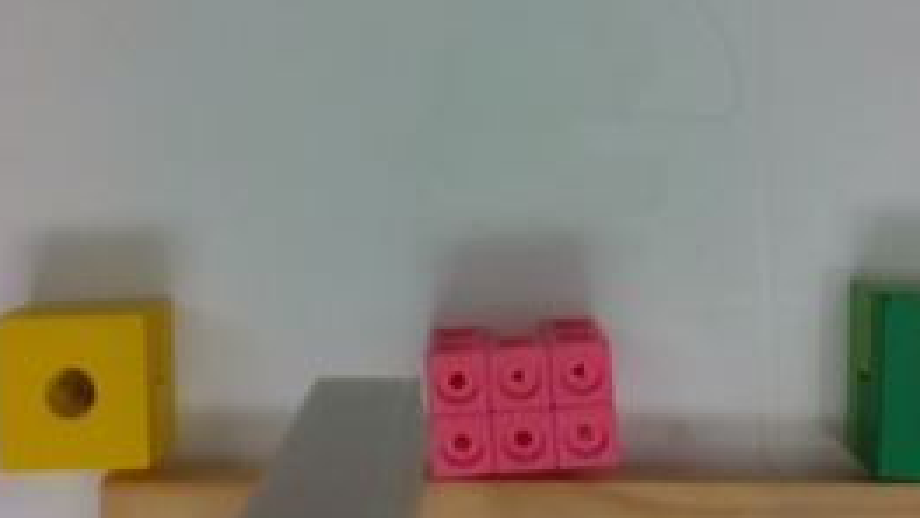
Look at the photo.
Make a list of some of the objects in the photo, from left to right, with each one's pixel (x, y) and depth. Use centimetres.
pink cube block: [456, 358]; 33.9 cm
pink cube block: [463, 446]; 34.3 cm
pink cube block: [519, 379]; 33.9 cm
pink cube block: [526, 439]; 34.1 cm
pink cube block: [578, 348]; 33.8 cm
pink cube block: [585, 435]; 34.2 cm

